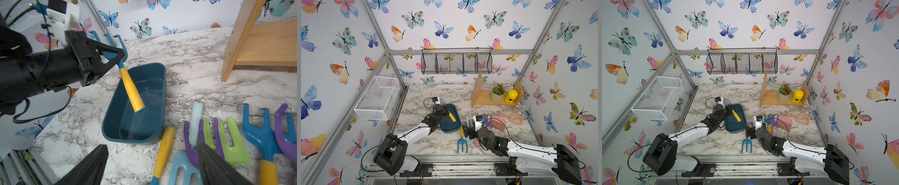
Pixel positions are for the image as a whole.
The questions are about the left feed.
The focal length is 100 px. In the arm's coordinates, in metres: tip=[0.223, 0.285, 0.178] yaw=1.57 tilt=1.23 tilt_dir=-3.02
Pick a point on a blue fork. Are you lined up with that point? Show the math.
Blue fork: pixel (164, 140)
Going straight down, the gripper lands at: (175, 175)
Gap right in the picture: about -0.014 m
Gap up in the picture: about 0.059 m
Picture right, in the arm's axes = (cos(yaw), sin(yaw)) = (cos(1.57), sin(1.57)) = (0.001, 1.000)
Picture up, in the arm's axes = (-sin(yaw), cos(yaw)) = (-1.000, 0.001)
Move = gap right * picture right + gap up * picture up = -0.014 * (0.001, 1.000) + 0.059 * (-1.000, 0.001) = (-0.059, -0.014) m
Goal = tip + move = (0.223, 0.285) + (-0.059, -0.014) = (0.164, 0.271) m
Length of the move = sqrt((-0.059)^2 + (-0.014)^2) = 0.061 m
Lined up (within 0.02 m)? 0.061 >= 0.02, so no
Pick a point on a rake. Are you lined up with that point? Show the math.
Rake: pixel (130, 89)
Going straight down, the gripper lands at: (175, 175)
Gap right in the picture: about -0.061 m
Gap up in the picture: about 0.134 m
Picture right, in the arm's axes = (cos(yaw), sin(yaw)) = (cos(1.57), sin(1.57)) = (0.001, 1.000)
Picture up, in the arm's axes = (-sin(yaw), cos(yaw)) = (-1.000, 0.001)
Move = gap right * picture right + gap up * picture up = -0.061 * (0.001, 1.000) + 0.134 * (-1.000, 0.001) = (-0.134, -0.061) m
Goal = tip + move = (0.223, 0.285) + (-0.134, -0.061) = (0.089, 0.224) m
Length of the move = sqrt((-0.134)^2 + (-0.061)^2) = 0.147 m
Lined up (within 0.02 m)? 0.147 >= 0.02, so no
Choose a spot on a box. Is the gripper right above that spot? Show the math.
Box: pixel (136, 128)
Going straight down, the gripper lands at: (175, 175)
Gap right in the picture: about -0.097 m
Gap up in the picture: about 0.107 m
Picture right, in the arm's axes = (cos(yaw), sin(yaw)) = (cos(1.57), sin(1.57)) = (0.001, 1.000)
Picture up, in the arm's axes = (-sin(yaw), cos(yaw)) = (-1.000, 0.001)
Move = gap right * picture right + gap up * picture up = -0.097 * (0.001, 1.000) + 0.107 * (-1.000, 0.001) = (-0.107, -0.097) m
Goal = tip + move = (0.223, 0.285) + (-0.107, -0.097) = (0.116, 0.188) m
Length of the move = sqrt((-0.107)^2 + (-0.097)^2) = 0.144 m
Lined up (within 0.02 m)? 0.144 >= 0.02, so no
